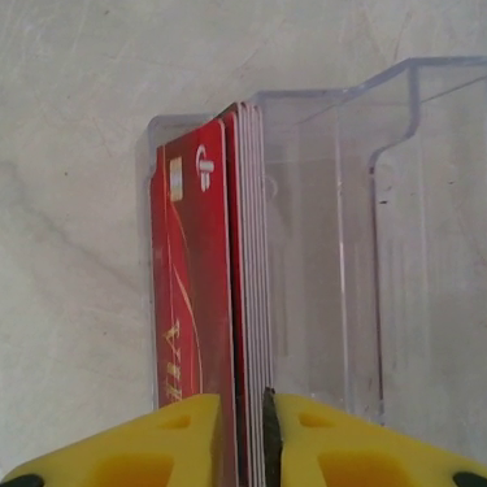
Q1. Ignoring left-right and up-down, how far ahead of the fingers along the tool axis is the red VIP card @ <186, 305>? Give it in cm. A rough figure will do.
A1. about 4 cm

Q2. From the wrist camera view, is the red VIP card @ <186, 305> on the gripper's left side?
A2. yep

